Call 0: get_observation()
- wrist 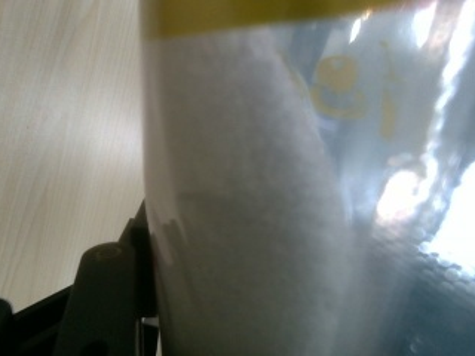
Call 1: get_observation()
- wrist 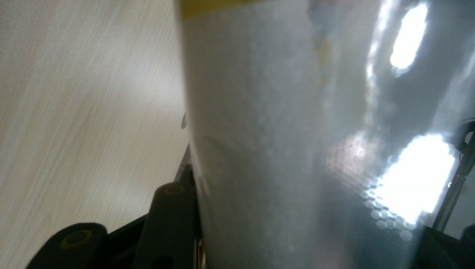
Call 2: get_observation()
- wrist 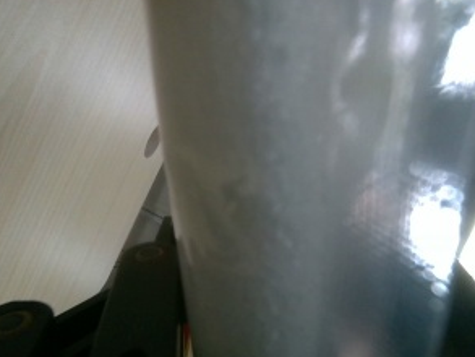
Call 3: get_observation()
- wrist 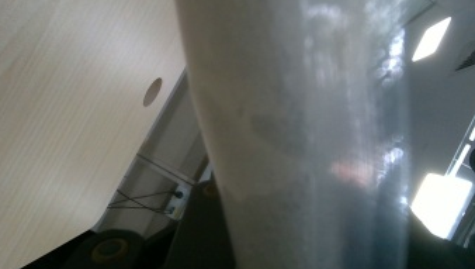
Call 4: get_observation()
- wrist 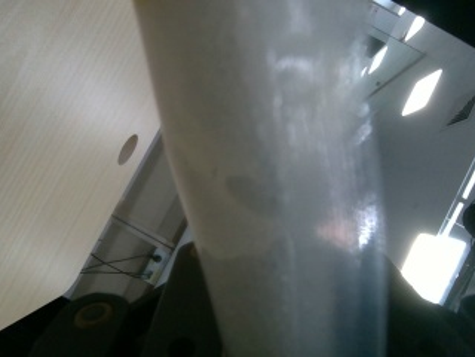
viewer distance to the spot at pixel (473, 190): 103 inches
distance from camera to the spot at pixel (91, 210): 18 inches
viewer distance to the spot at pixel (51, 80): 9 inches
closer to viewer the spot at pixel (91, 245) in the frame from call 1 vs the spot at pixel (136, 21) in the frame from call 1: the spot at pixel (91, 245) in the frame from call 1
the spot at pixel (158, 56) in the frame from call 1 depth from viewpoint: 11 inches
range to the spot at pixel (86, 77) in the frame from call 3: 11 inches
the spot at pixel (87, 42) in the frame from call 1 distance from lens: 7 inches
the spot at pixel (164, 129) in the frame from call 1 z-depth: 16 inches
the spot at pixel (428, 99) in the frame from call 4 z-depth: 128 inches
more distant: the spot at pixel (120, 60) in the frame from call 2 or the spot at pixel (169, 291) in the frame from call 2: the spot at pixel (120, 60) in the frame from call 2
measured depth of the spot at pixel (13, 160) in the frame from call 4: 10 inches
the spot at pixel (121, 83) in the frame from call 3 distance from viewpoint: 14 inches
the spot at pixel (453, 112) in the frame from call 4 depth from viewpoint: 117 inches
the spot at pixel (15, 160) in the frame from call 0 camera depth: 7 inches
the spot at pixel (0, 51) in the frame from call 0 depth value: 6 inches
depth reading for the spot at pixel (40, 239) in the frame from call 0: 8 inches
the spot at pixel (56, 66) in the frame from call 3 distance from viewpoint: 10 inches
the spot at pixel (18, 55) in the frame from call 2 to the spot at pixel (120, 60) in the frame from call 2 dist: 4 inches
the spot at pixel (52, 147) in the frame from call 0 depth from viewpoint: 8 inches
